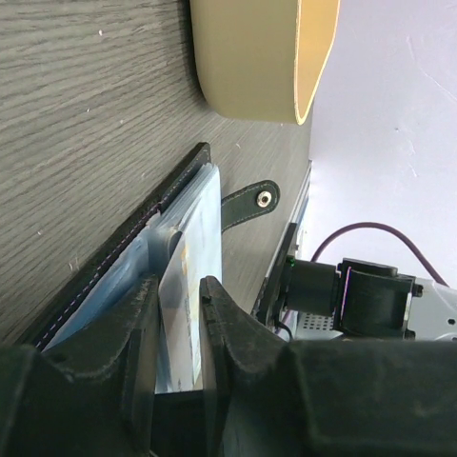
Along the gripper's forward direction, how far do the fingertips have left to the beige tray located at column 263, row 38? Use mm.
Answer:
63 millimeters
Estimate the left/right move needed to align the gripper with the beige tray located at column 263, row 38. Use mm.
Answer:
right: 31 millimeters
